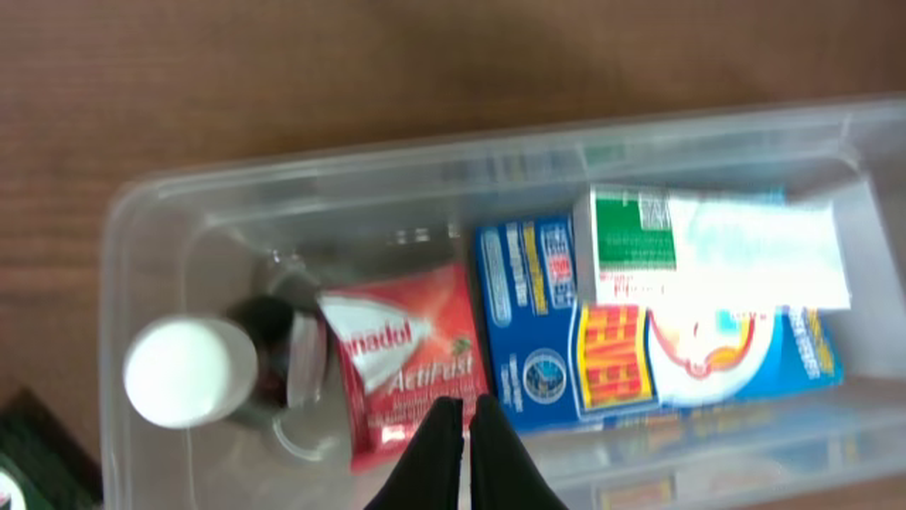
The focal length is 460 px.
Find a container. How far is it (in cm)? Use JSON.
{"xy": [288, 227], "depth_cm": 20.8}
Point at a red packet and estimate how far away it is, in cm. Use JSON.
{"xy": [401, 319], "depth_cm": 20.5}
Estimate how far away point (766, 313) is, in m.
0.226
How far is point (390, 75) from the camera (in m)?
0.271
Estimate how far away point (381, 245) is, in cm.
25.1
